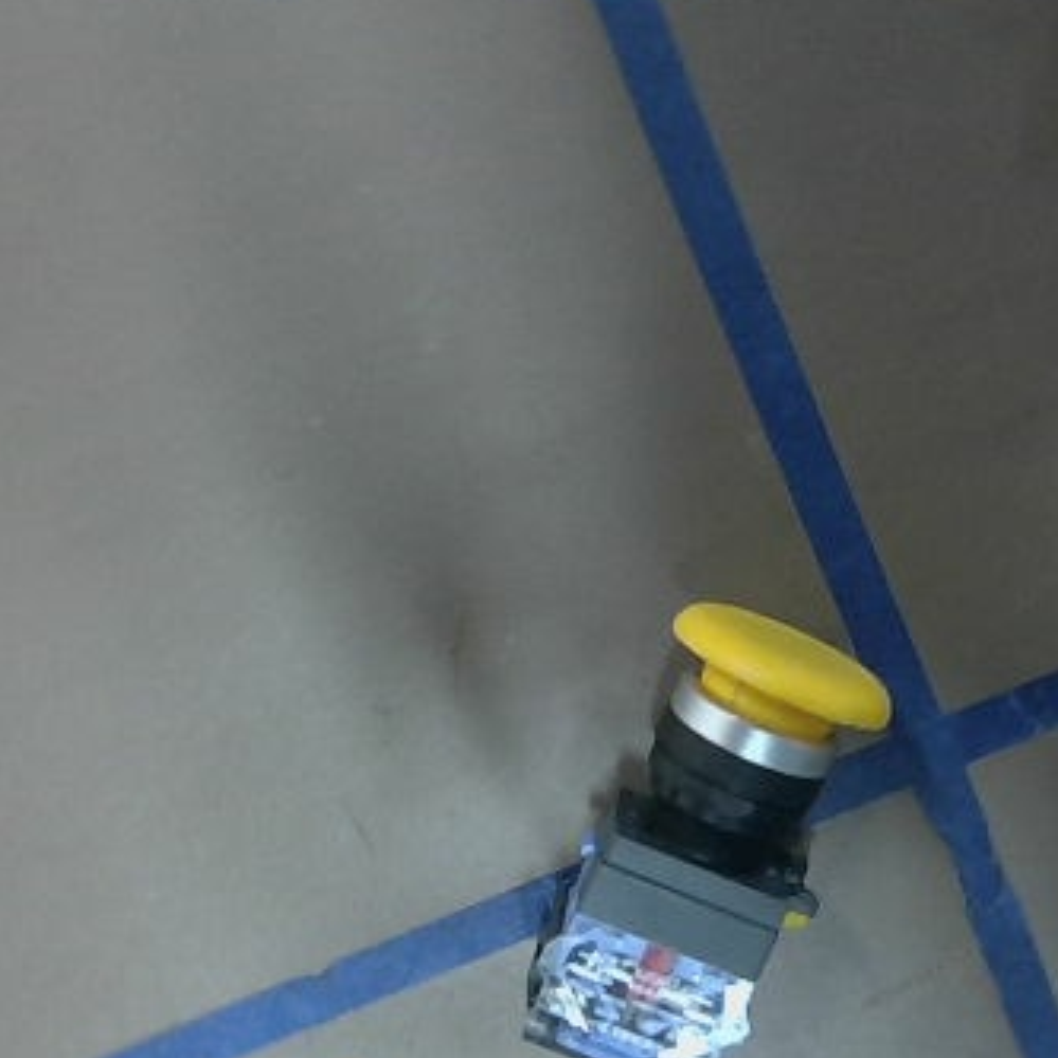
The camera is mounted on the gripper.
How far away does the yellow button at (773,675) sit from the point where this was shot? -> The camera sees the yellow button at (773,675) at a depth of 23.0 cm.
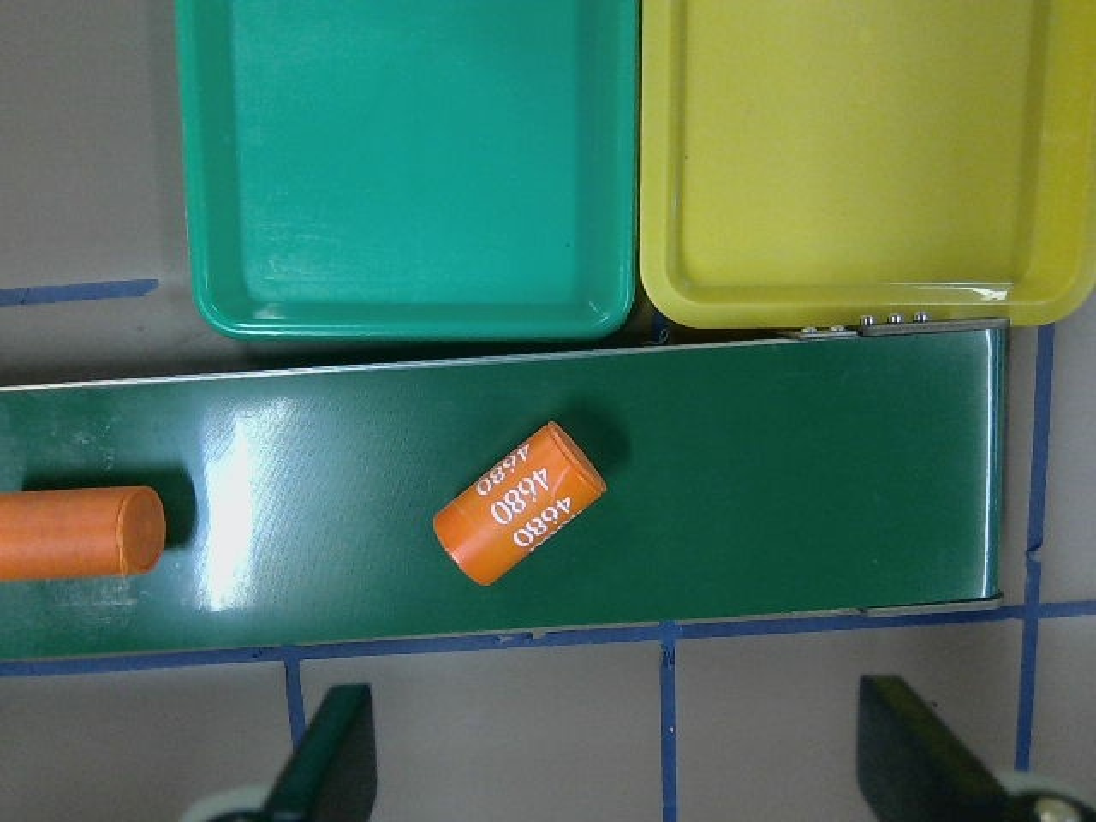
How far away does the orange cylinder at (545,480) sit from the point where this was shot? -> The camera sees the orange cylinder at (545,480) at a depth of 39.6 cm.
